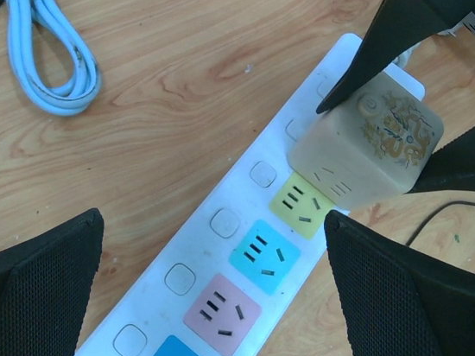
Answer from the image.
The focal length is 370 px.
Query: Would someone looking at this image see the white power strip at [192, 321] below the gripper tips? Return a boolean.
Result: true
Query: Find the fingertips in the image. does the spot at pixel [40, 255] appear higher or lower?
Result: lower
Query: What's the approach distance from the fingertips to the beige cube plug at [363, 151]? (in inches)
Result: 2 in
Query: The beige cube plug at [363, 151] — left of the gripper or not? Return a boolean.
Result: false
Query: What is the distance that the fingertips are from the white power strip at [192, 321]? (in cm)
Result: 9 cm
